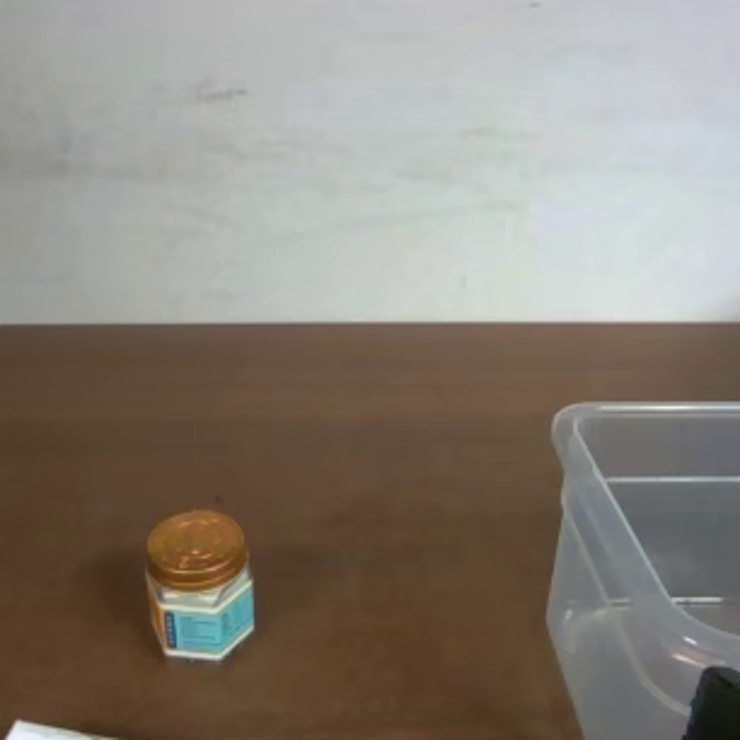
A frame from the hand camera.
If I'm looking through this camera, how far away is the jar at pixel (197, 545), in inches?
About 12.2 in.

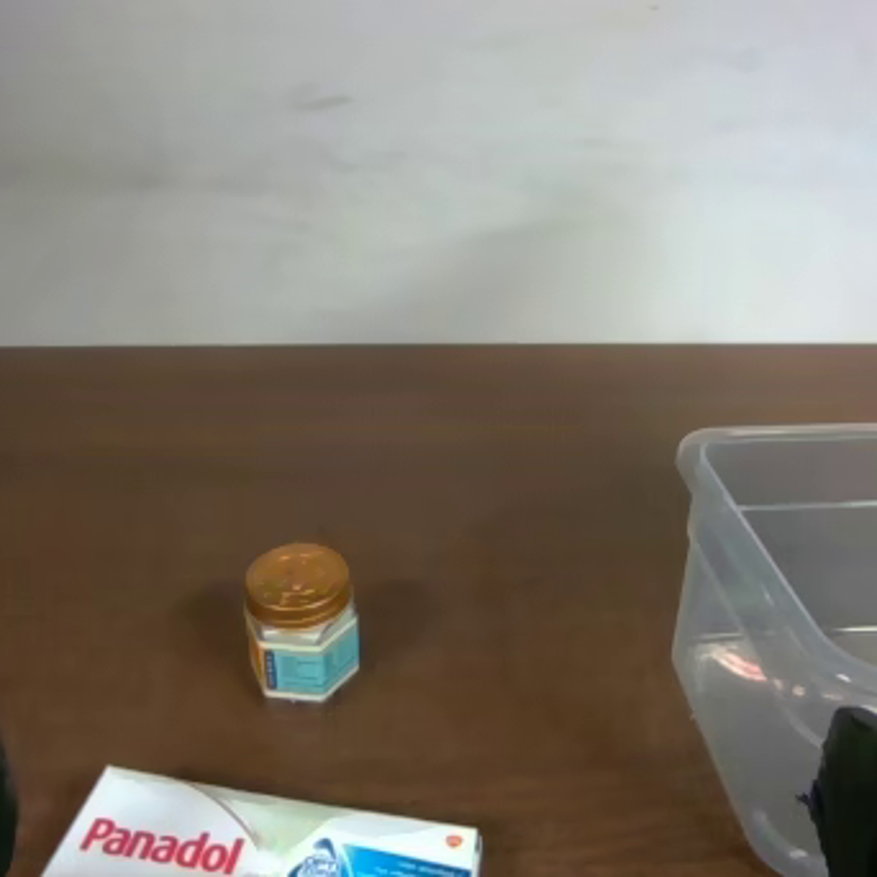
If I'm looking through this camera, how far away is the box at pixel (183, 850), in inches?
About 9.4 in.

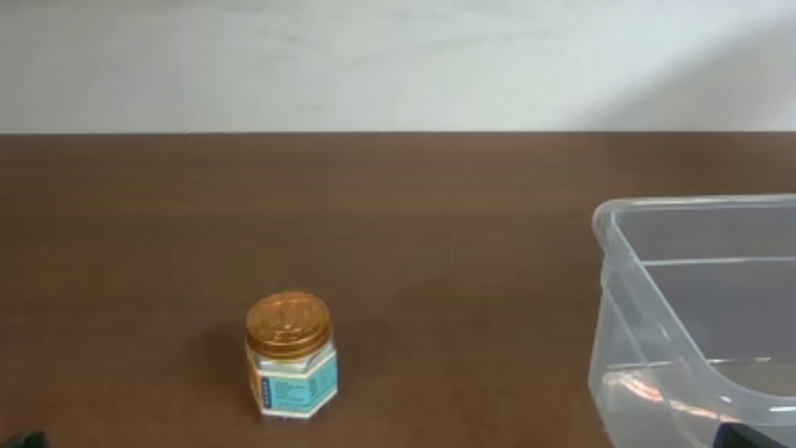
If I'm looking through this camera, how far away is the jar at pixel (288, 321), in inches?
About 12.1 in.

